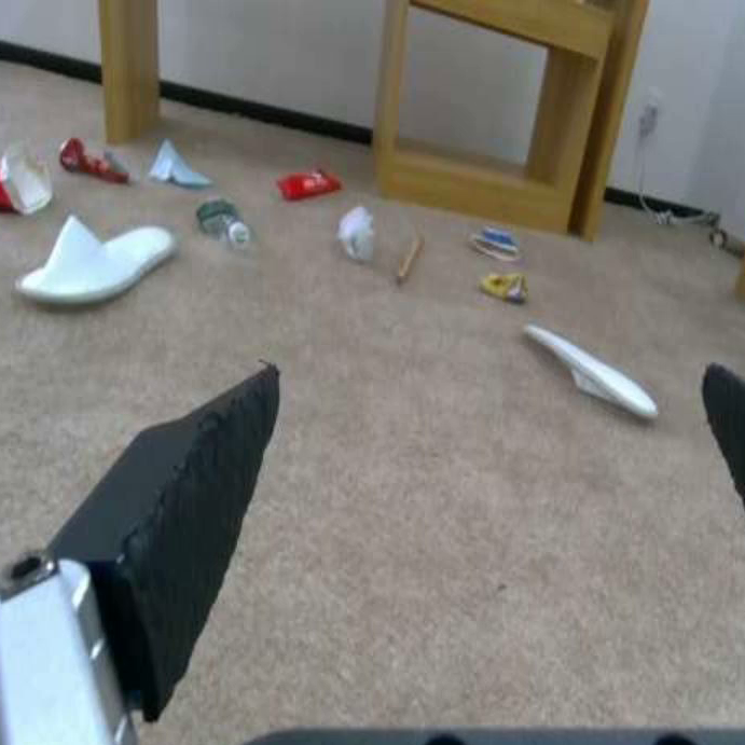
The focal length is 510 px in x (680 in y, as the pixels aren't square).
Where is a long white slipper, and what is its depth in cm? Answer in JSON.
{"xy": [591, 373], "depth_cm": 82.2}
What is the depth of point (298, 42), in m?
1.849
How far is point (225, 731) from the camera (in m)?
0.346
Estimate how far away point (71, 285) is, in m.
0.673
